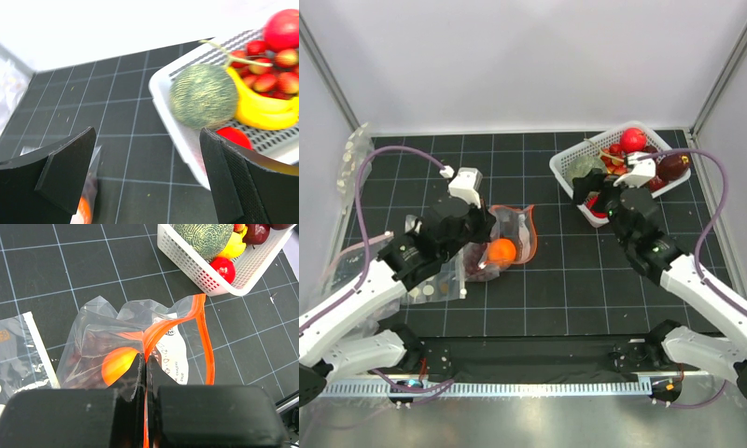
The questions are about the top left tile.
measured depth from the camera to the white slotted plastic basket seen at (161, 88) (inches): 14.8
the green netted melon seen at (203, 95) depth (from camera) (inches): 11.0
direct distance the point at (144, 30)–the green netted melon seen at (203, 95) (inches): 15.2
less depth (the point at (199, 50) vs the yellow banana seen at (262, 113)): yellow banana seen at (262, 113)
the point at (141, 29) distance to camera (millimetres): 573
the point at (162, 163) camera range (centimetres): 40.0
